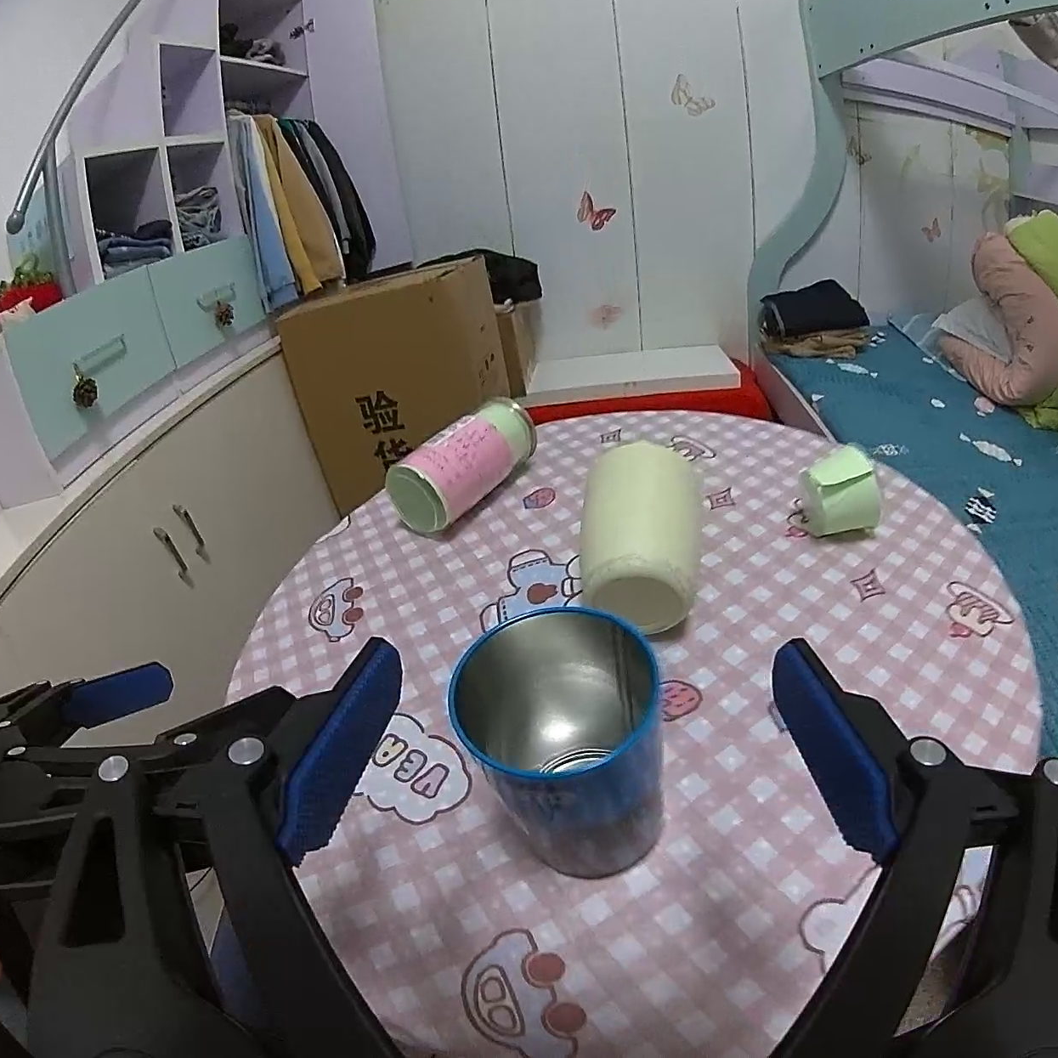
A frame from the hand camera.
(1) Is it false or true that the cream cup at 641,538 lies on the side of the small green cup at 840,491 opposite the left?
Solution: false
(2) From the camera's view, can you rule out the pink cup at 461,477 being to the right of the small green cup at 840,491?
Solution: yes
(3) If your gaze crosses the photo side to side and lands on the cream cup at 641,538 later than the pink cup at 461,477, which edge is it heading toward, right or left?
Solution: right
